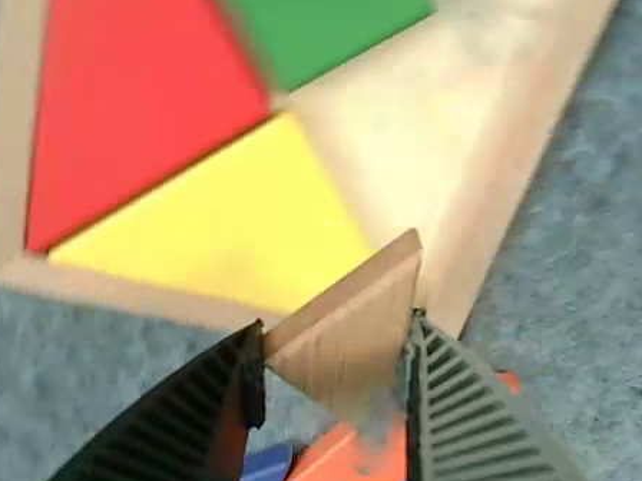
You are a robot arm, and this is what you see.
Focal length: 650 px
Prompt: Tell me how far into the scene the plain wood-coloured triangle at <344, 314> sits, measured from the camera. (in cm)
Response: 11.8

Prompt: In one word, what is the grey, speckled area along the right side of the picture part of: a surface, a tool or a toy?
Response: Surface

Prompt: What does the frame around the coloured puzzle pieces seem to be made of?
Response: It seems to be made of light-coloured wood.

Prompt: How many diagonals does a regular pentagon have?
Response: A regular pentagon has five diagonals.

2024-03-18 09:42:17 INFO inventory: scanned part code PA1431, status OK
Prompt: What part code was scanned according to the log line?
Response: The scanned part code was PA1431.

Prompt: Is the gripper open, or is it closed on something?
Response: The gripper is closed on a small piece that it's holding between its fingers.

